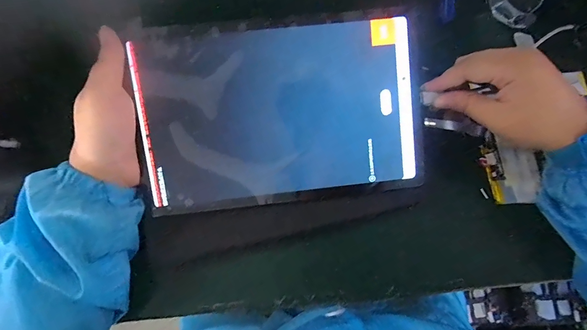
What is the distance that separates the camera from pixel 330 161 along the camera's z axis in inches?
11.14

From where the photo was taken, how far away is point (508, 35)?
350 mm

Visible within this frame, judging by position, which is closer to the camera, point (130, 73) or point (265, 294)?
point (130, 73)

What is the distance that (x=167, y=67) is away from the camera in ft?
0.853

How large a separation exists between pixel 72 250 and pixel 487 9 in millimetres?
480

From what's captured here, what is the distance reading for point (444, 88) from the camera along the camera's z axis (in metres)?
0.262

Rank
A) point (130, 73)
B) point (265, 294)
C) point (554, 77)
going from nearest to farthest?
point (554, 77) < point (130, 73) < point (265, 294)

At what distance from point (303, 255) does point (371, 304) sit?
7.0cm

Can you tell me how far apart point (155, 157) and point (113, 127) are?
0.124 feet

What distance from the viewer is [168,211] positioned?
0.280m

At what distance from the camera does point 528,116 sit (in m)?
0.239

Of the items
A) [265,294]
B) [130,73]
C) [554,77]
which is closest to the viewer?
[554,77]

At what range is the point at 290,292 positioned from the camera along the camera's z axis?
28.8cm

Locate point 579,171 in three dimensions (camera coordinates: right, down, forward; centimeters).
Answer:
(21.7, 0.5, 23.4)

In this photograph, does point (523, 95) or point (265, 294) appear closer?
point (523, 95)

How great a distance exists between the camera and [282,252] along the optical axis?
28.9 centimetres

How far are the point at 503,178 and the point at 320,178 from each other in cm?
17.5

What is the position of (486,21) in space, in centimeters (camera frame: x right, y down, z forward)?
(23.8, -17.7, 38.2)

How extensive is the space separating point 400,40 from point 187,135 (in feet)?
0.634

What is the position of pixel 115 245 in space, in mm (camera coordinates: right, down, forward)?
(-136, 62, 256)

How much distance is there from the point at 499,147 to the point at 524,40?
129mm

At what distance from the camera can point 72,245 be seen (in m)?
0.237
